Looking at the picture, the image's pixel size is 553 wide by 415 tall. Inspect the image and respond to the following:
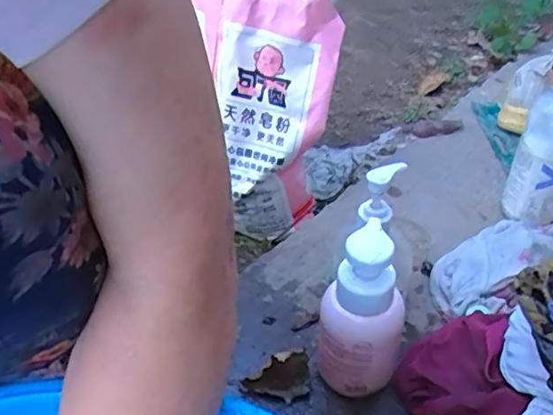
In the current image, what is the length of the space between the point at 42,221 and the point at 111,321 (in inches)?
2.49

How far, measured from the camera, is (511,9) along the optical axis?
137.3 centimetres

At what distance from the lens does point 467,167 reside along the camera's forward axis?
765 millimetres

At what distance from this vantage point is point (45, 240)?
0.600 ft

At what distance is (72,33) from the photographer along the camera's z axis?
0.571 ft

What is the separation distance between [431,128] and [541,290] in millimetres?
492

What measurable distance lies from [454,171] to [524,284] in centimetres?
41.4

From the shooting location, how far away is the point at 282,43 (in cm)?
62.8

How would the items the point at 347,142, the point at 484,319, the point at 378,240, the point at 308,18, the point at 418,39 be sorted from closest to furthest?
the point at 378,240
the point at 484,319
the point at 308,18
the point at 347,142
the point at 418,39

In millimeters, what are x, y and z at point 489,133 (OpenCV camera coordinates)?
(313, -110, 828)

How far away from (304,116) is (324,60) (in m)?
0.067

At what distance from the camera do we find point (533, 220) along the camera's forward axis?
2.088ft

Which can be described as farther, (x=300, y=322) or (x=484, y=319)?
(x=300, y=322)

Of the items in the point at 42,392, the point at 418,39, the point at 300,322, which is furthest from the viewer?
the point at 418,39

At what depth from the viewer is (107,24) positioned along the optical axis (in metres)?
0.175

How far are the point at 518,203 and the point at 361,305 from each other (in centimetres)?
30.1

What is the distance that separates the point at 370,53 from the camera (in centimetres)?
121.5

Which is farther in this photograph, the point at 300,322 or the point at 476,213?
the point at 476,213

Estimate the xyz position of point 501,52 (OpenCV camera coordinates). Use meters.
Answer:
(0.445, -0.307, 1.110)

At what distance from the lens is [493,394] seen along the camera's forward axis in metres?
0.429

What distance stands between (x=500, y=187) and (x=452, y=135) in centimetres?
14.7

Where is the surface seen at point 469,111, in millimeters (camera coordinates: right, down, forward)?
(303, -150, 884)

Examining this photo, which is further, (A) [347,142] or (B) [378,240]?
(A) [347,142]
